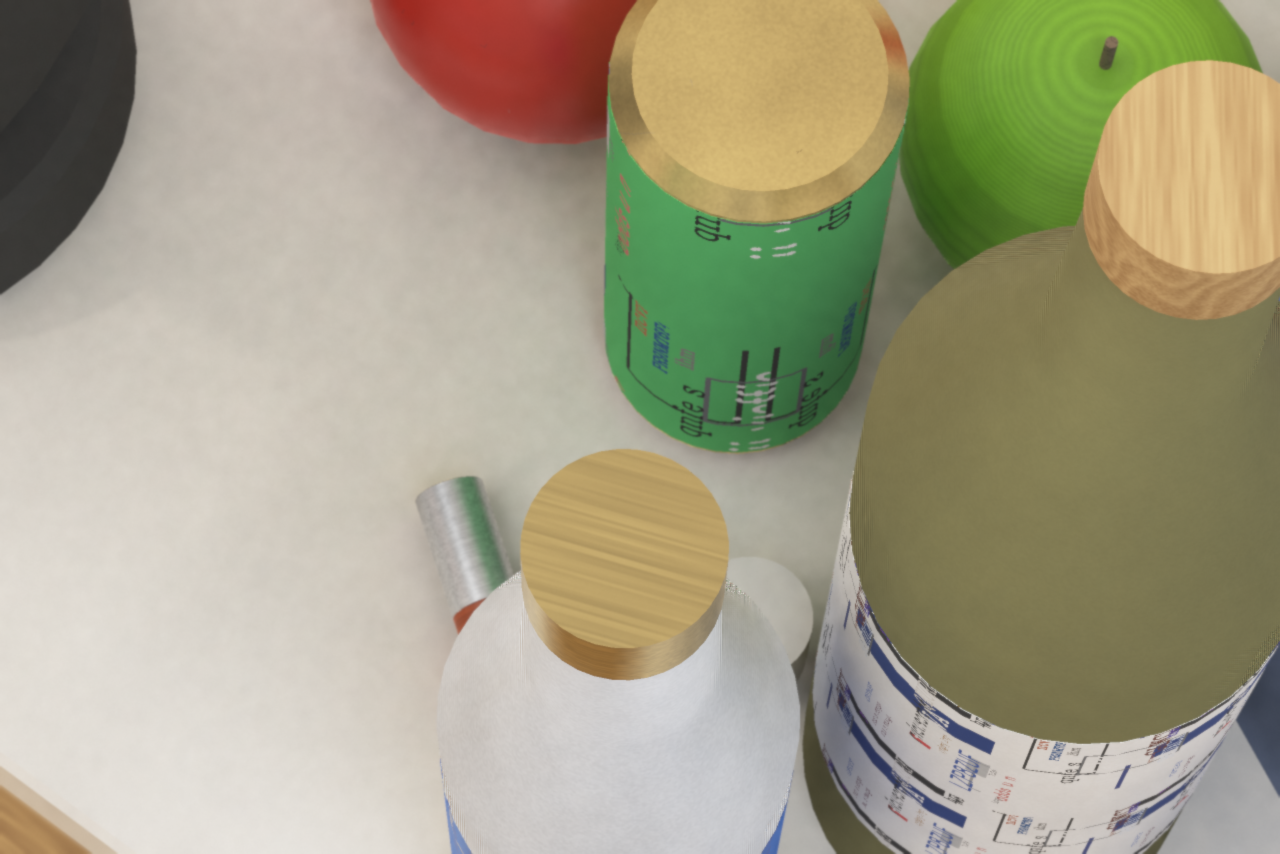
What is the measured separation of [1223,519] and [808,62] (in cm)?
14.9

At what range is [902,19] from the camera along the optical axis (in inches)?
34.46

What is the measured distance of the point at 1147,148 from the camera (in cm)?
54.0

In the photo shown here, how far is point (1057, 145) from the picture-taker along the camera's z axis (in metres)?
0.80

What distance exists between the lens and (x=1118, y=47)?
2.619ft

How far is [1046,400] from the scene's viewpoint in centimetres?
59.9

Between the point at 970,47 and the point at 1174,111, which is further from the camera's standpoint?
the point at 970,47

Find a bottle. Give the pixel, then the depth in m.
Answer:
[618, 681], 0.608 m

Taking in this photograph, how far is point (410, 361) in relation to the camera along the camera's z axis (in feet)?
2.78

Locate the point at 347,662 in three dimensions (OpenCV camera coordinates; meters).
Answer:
(-0.058, 0.047, 0.828)

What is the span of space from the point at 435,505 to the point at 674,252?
0.10 metres

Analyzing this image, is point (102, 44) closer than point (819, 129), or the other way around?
point (819, 129)

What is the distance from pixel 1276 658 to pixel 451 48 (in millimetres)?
199

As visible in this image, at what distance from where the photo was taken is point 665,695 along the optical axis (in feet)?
2.03

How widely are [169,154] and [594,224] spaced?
0.09 metres

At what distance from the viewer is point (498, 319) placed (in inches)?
33.54

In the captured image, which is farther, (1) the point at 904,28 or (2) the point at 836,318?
(1) the point at 904,28

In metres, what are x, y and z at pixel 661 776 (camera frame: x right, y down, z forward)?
(0.003, 0.055, 0.647)
